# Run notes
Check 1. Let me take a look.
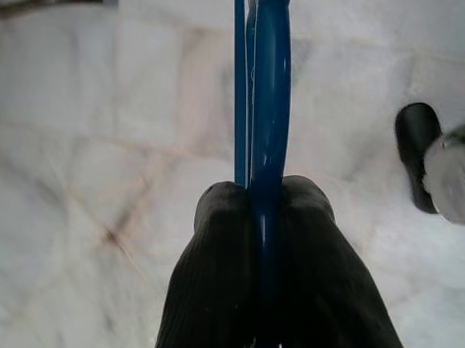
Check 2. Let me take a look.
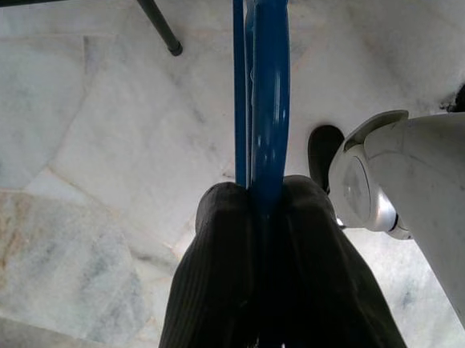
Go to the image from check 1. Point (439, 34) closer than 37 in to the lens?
Yes
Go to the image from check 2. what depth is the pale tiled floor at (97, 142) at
Looks like 26.2 in.
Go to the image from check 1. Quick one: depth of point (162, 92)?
Somewhere near 26.3 in.
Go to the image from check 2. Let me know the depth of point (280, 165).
Roughly 2.9 in.
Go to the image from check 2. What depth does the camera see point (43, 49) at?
It's 25.7 in away.
